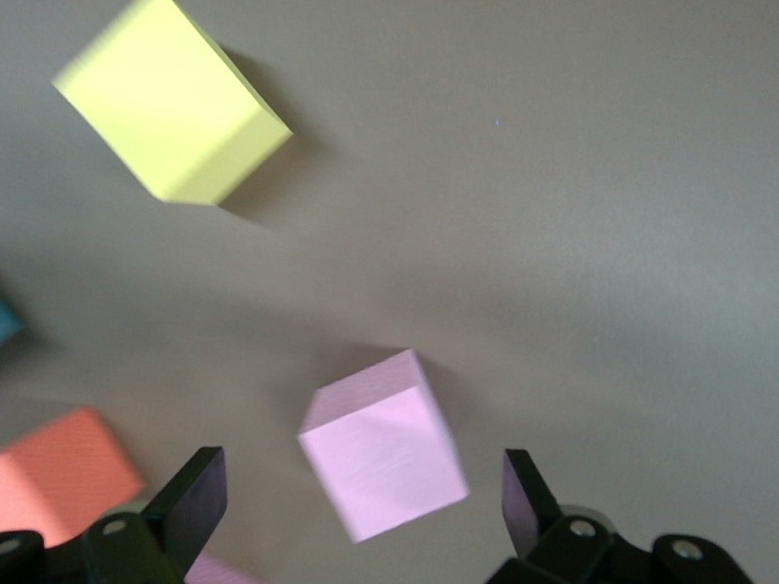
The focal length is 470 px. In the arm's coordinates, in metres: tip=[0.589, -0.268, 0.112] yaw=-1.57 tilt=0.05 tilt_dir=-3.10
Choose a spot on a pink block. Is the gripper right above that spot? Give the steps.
Pink block: at (374, 438)
Going straight down, the gripper lands at: (370, 415)
Gap right in the image ≈ 0.001 m
Gap up in the image ≈ -0.011 m
Image right, in the arm's axes = (cos(yaw), sin(yaw)) = (cos(-1.57), sin(-1.57)) = (0.001, -1.000)
Image up, in the arm's axes = (-sin(yaw), cos(yaw)) = (1.000, 0.001)
Move = gap right × image right + gap up × image up = 0.001 × (0.001, -1.000) + (-0.011) × (1.000, 0.001) = (-0.011, -0.001) m
Goal = tip + move = (0.589, -0.268) + (-0.011, -0.001) = (0.578, -0.269) m
Distance to move = √((-0.011)² + (-0.001)²) = 0.011 m
Lined up (within 0.02 m)? 0.011 < 0.02, so yes
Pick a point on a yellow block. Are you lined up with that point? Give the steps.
Yellow block: at (152, 84)
Going straight down, the gripper lands at: (370, 415)
Gap right in the image ≈ -0.085 m
Gap up in the image ≈ 0.145 m
Image right, in the arm's axes = (cos(yaw), sin(yaw)) = (cos(-1.57), sin(-1.57)) = (0.001, -1.000)
Image up, in the arm's axes = (-sin(yaw), cos(yaw)) = (1.000, 0.001)
Move = gap right × image right + gap up × image up = -0.085 × (0.001, -1.000) + 0.145 × (1.000, 0.001) = (0.145, 0.085) m
Goal = tip + move = (0.589, -0.268) + (0.145, 0.085) = (0.734, -0.183) m
Distance to move = √(0.145² + 0.085²) = 0.168 m
Lined up (within 0.02 m)? 0.168 ≥ 0.02, so no
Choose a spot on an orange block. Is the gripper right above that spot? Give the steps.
Orange block: at (66, 473)
Going straight down, the gripper lands at: (370, 415)
Gap right in the image ≈ -0.162 m
Gap up in the image ≈ -0.039 m
Image right, in the arm's axes = (cos(yaw), sin(yaw)) = (cos(-1.57), sin(-1.57)) = (0.001, -1.000)
Image up, in the arm's axes = (-sin(yaw), cos(yaw)) = (1.000, 0.001)
Move = gap right × image right + gap up × image up = -0.162 × (0.001, -1.000) + (-0.039) × (1.000, 0.001) = (-0.039, 0.162) m
Goal = tip + move = (0.589, -0.268) + (-0.039, 0.162) = (0.550, -0.106) m
Distance to move = √((-0.039)² + 0.162²) = 0.167 m
Lined up (within 0.02 m)? 0.167 ≥ 0.02, so no
